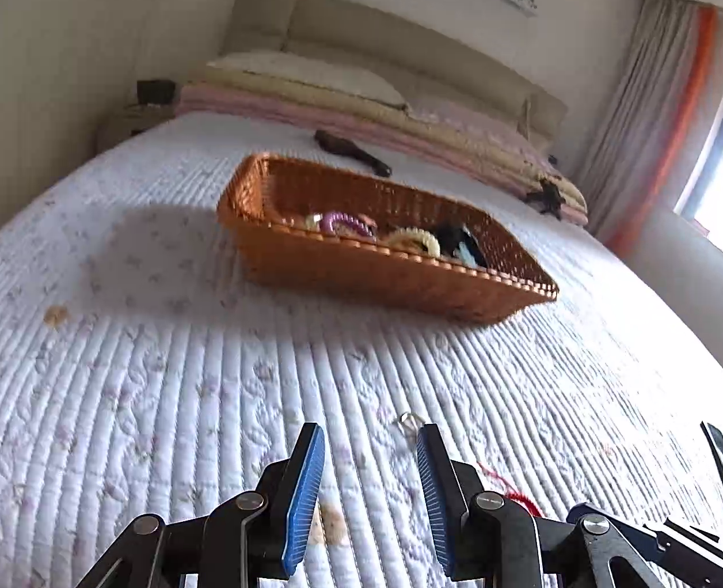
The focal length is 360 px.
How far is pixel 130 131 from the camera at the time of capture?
124.8 cm

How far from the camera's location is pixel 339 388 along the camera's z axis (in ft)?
0.661

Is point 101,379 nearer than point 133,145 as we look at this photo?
Yes

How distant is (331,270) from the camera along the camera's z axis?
0.250 m

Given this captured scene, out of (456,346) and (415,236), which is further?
(415,236)

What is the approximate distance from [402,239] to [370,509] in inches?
9.17

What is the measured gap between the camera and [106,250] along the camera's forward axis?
0.780 ft

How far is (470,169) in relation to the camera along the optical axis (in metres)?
1.236

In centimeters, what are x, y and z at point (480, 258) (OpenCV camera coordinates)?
(11.6, -3.6, 33.5)

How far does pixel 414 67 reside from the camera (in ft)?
4.915

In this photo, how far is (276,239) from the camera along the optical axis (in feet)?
0.713

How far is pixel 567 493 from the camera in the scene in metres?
0.177

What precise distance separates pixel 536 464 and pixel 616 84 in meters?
2.742

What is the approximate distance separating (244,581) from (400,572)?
0.342 feet

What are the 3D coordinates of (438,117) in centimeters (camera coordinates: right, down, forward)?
(27.1, -65.4, 117.3)

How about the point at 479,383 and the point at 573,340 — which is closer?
the point at 479,383

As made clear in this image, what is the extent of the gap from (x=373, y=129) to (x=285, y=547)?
1215 mm
